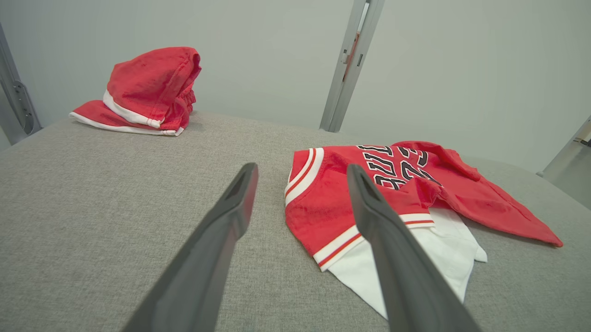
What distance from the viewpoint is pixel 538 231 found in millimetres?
303

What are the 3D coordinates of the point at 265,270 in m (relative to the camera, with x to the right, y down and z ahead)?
(-0.026, 0.097, 0.193)

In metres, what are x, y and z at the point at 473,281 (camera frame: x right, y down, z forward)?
(0.184, 0.127, 0.224)

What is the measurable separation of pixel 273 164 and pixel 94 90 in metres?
0.732

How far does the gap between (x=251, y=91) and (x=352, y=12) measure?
36.1 cm

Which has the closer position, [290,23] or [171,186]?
[171,186]

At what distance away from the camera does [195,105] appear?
72.6 centimetres

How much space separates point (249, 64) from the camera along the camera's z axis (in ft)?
2.195

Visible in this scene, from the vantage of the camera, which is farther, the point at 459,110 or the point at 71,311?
the point at 459,110

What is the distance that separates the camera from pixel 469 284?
0.220 m

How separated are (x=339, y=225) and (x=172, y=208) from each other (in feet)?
0.557

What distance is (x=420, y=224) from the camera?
0.846 ft

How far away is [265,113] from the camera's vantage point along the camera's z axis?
29.67 inches

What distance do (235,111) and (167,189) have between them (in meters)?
0.537

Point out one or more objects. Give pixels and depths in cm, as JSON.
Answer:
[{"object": "jersey", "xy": [323, 208], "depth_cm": 23.4}]

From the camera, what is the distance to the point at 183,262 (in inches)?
2.39

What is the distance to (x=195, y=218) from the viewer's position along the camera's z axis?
0.726ft

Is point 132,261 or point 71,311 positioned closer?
point 71,311
